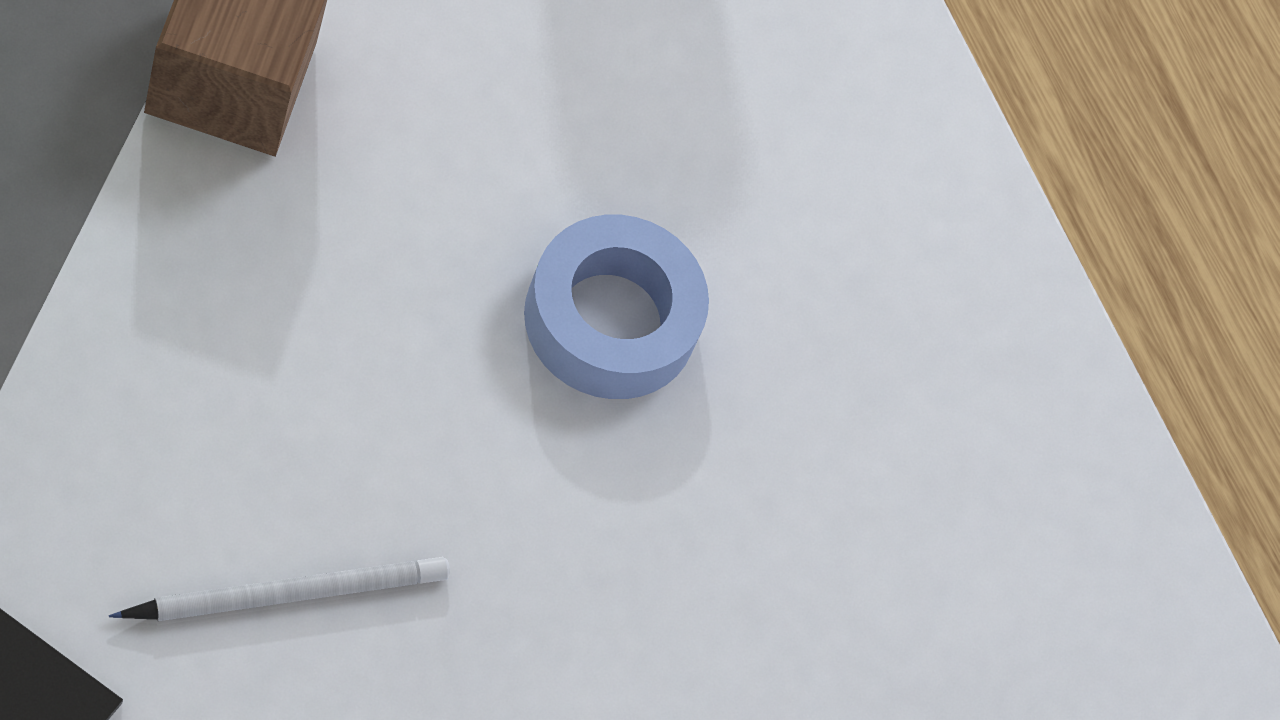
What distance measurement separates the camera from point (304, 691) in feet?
3.948

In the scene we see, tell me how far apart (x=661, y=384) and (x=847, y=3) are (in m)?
0.161

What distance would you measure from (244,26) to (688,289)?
0.523ft

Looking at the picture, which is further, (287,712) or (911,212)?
(911,212)

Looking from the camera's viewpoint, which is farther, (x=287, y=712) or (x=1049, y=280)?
(x=1049, y=280)

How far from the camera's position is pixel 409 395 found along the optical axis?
1253mm

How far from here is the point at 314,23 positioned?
1254mm

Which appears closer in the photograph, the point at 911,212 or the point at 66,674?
the point at 66,674

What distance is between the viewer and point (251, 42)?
4.086 feet

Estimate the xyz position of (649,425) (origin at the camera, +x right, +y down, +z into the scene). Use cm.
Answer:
(0.3, 2.0, 126.4)

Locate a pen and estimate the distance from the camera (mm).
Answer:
(289, 590), 1209 mm

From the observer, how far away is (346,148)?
128.6 centimetres

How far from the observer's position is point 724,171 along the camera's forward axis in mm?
1310

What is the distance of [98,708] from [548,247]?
0.668ft

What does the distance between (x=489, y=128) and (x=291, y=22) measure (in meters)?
0.082

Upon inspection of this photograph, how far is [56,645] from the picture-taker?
1.194 m

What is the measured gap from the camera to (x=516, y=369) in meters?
1.264

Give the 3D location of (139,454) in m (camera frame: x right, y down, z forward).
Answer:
(-0.151, 0.028, 1.226)
